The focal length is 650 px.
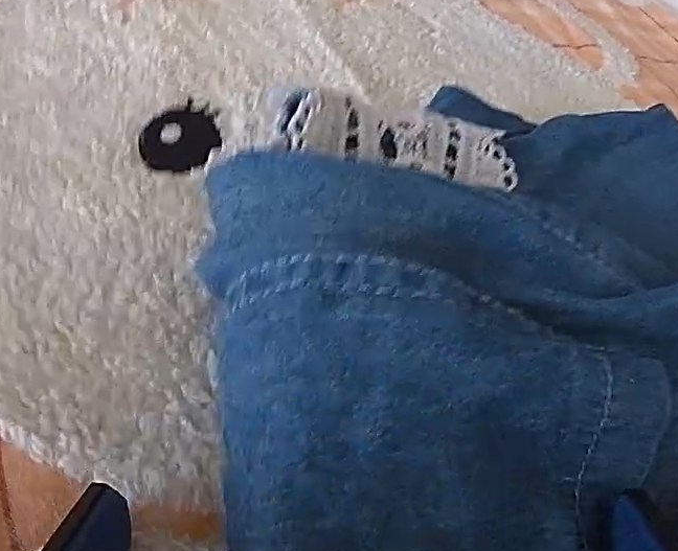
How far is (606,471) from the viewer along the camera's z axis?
0.318 ft

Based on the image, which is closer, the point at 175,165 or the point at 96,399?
the point at 96,399

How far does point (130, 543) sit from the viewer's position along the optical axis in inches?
4.26

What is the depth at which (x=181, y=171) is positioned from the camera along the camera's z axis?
178 mm

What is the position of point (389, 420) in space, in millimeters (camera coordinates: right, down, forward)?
(8, 23, 98)

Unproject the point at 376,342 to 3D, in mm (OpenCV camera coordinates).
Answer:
(6, 11, 104)

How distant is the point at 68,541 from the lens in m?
0.088

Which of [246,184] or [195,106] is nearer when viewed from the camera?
[246,184]

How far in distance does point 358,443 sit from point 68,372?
2.74 inches

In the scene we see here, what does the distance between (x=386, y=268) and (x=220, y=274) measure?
0.035 meters

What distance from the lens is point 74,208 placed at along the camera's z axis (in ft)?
0.523

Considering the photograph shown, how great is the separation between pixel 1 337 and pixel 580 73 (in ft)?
0.862

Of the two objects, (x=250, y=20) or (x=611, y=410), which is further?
(x=250, y=20)

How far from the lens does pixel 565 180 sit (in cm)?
17.4

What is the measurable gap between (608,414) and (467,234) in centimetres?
4.3

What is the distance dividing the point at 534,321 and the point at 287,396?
0.046 meters

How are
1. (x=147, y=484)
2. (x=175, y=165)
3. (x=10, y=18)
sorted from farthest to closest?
1. (x=10, y=18)
2. (x=175, y=165)
3. (x=147, y=484)

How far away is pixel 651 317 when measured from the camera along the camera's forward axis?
114 millimetres

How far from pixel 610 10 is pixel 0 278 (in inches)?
13.95

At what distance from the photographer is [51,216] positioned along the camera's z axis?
0.156 m

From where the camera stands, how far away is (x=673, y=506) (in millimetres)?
96

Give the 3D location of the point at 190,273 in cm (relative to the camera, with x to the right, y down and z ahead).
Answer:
(-3.6, -0.1, 15.4)

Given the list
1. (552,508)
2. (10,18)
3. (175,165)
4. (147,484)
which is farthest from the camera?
(10,18)
